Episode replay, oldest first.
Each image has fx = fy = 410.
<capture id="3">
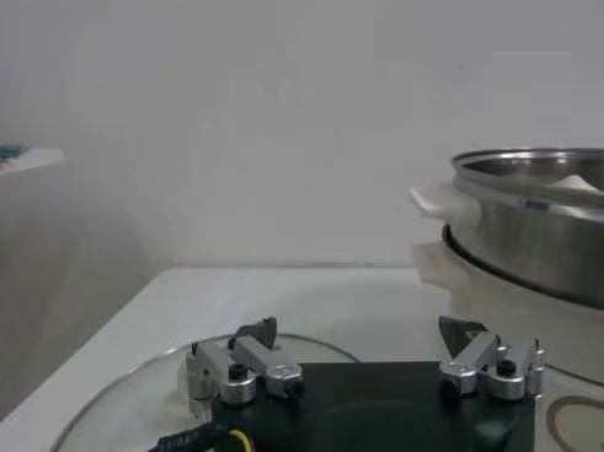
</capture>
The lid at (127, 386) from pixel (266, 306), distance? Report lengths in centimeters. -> around 20.4 cm
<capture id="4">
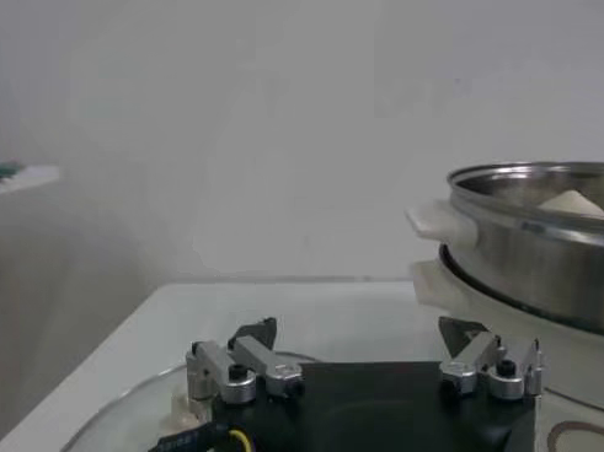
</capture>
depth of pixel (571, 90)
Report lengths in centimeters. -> around 57.7 cm
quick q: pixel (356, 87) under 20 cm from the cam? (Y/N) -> N
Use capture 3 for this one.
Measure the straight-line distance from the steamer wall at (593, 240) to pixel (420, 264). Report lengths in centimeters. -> around 15.2 cm
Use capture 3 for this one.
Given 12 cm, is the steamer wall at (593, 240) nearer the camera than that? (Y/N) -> N
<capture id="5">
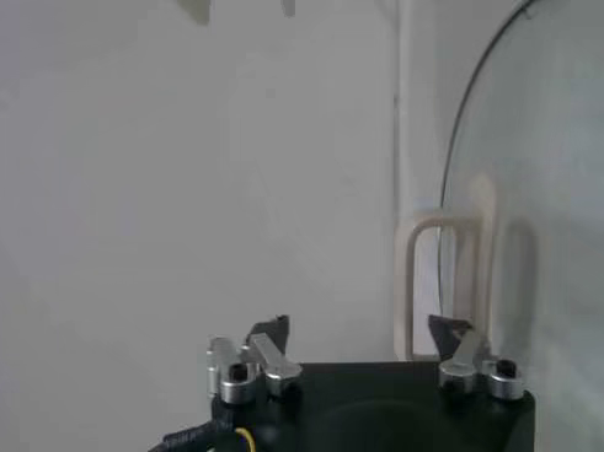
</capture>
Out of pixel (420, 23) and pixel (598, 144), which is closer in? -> pixel (598, 144)
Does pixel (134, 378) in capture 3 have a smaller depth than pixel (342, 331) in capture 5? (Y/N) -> Y
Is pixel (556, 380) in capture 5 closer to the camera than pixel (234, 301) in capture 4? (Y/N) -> Y
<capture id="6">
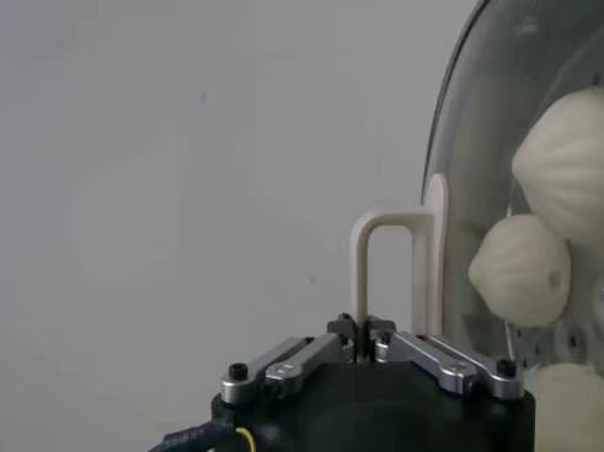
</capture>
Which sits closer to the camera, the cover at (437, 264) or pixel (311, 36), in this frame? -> the cover at (437, 264)
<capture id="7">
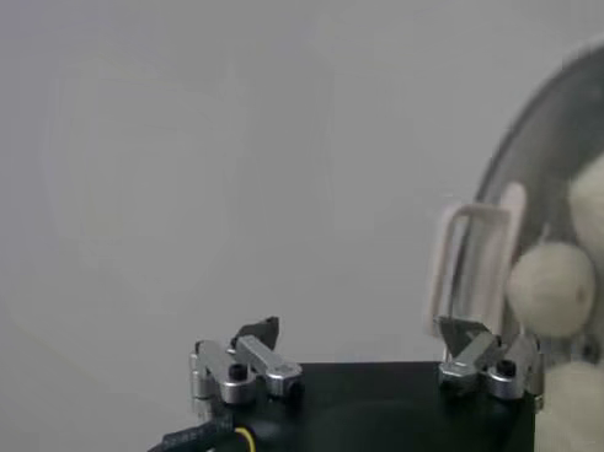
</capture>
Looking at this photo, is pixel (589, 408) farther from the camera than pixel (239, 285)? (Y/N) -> N
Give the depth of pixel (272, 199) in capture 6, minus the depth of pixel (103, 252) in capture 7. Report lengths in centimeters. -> -8.4 cm
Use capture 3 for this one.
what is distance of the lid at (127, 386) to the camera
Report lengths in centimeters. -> around 42.5 cm
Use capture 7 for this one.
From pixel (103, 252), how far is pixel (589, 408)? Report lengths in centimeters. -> around 59.6 cm
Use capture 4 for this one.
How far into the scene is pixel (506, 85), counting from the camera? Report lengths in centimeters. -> around 58.5 cm
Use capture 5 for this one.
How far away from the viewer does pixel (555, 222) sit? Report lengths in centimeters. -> around 18.3 cm
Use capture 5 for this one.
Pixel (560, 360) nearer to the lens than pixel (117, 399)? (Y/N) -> Y
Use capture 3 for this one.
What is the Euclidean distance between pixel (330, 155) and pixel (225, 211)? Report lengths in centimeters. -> around 20.1 cm
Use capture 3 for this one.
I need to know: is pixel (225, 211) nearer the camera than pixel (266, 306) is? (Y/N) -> N
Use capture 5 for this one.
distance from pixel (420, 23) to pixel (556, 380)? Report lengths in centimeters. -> around 37.0 cm
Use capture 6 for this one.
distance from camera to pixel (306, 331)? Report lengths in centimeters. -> around 53.3 cm
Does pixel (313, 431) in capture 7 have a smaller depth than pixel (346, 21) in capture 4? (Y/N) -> Y
